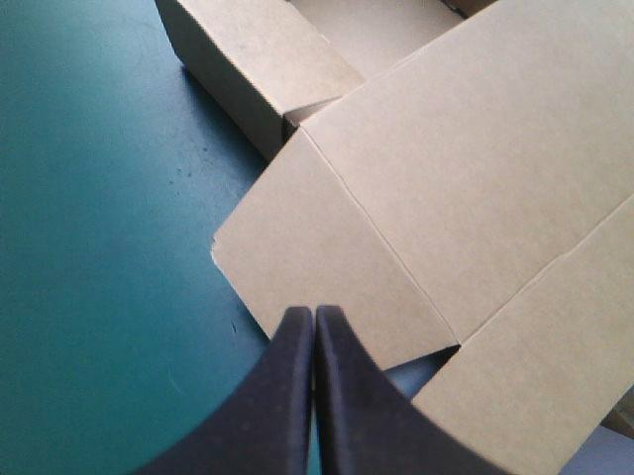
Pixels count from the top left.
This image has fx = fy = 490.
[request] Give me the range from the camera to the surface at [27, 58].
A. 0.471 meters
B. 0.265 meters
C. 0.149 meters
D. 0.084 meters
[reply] A
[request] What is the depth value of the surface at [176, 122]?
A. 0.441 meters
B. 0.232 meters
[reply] A
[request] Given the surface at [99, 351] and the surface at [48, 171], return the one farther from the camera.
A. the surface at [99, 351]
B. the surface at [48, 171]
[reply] B
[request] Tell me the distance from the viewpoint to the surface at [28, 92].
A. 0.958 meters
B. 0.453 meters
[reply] B
